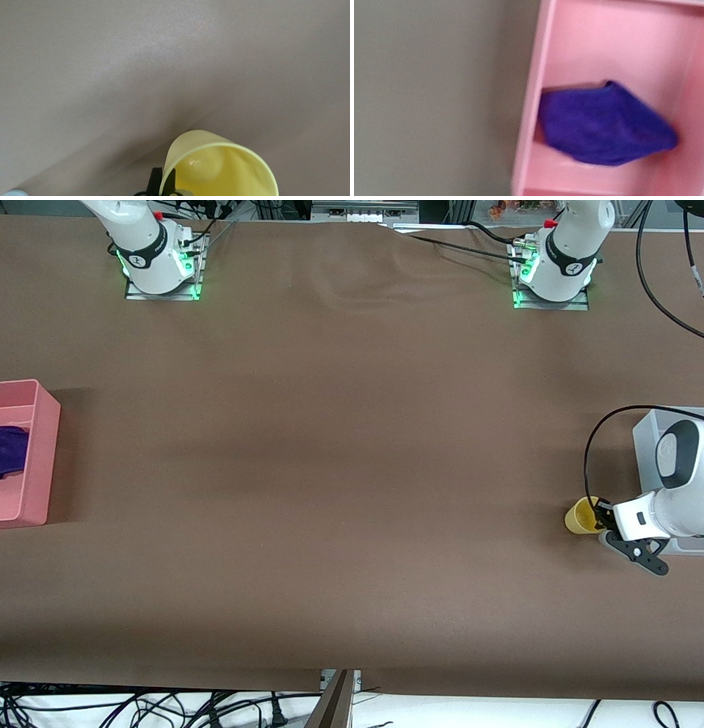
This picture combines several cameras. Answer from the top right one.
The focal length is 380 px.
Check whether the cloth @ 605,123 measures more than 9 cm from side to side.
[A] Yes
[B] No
[A] Yes
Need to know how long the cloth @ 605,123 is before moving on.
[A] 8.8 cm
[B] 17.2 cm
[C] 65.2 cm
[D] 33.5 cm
[B] 17.2 cm
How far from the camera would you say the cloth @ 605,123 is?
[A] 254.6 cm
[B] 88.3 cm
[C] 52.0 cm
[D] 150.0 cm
[C] 52.0 cm
